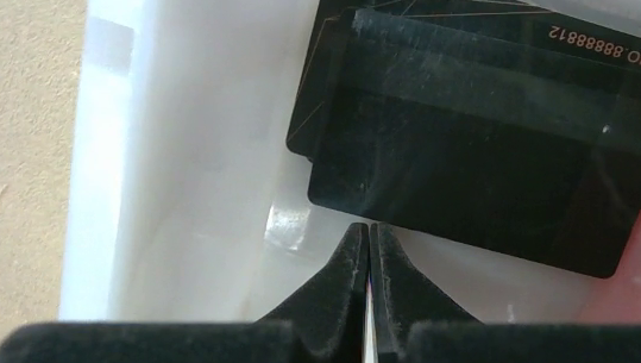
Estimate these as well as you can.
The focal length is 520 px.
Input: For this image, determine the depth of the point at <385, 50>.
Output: I'd say 132 millimetres.
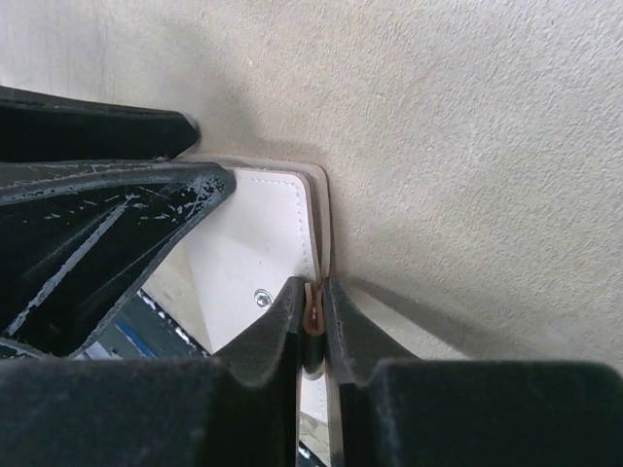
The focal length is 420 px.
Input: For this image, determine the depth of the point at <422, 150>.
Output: I'd say 116 millimetres.
